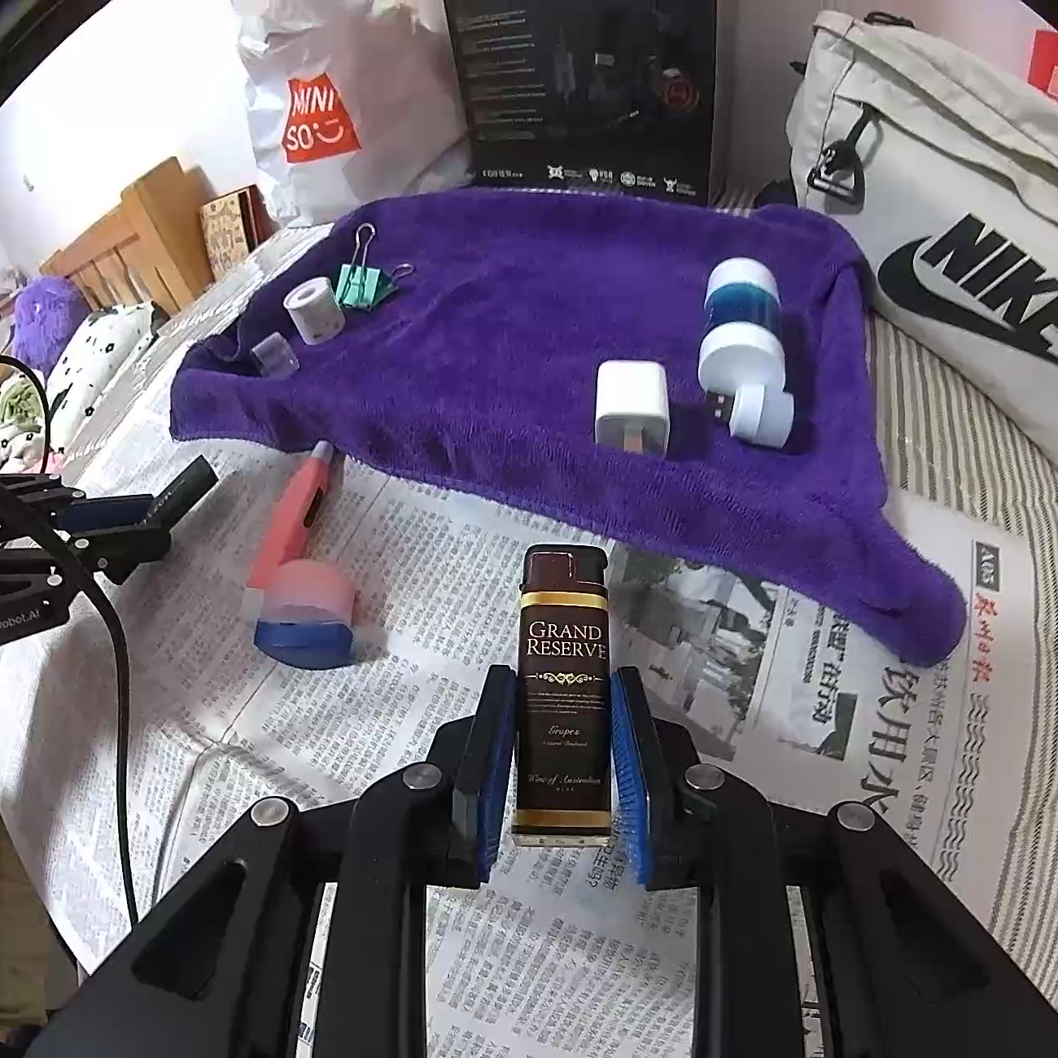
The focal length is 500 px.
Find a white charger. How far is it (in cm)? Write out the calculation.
Position in the image: (632, 404)
Opposite edges: (595, 404), (669, 409)
Size in the image = √((669 - 595)² + (409 - 404)²) = 74 px
Actual size ≈ 2.5 cm
Depth = focal length · actual size / size in the image = 500 · 2.5 / 74 = 16.9 cm
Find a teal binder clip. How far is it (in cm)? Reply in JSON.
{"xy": [362, 281], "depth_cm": 25.4}
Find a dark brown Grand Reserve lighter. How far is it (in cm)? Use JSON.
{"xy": [562, 650], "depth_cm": 12.2}
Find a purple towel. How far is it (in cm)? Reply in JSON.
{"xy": [522, 341], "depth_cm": 22.8}
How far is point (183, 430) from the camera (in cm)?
23.1
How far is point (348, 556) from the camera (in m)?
0.18
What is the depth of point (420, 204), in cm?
28.4
